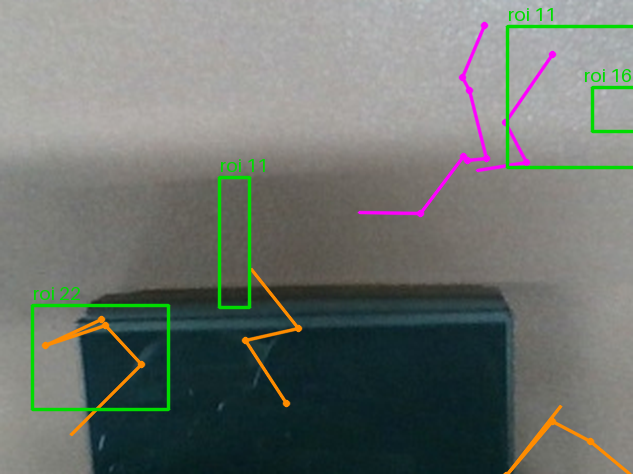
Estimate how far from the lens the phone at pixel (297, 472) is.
Roughly 0.127m from the viewpoint.
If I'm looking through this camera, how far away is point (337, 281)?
Approximately 0.140m.
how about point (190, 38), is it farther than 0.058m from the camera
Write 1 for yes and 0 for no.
1
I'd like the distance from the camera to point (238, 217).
About 0.139m.
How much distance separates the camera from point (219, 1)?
The depth is 0.133m.
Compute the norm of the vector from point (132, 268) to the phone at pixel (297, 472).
It comes to 0.046m.
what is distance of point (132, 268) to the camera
Roughly 0.142m from the viewpoint.
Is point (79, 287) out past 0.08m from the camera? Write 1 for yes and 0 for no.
1
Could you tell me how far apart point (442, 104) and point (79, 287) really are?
Roughly 0.071m.
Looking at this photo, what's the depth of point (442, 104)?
About 0.132m from the camera.
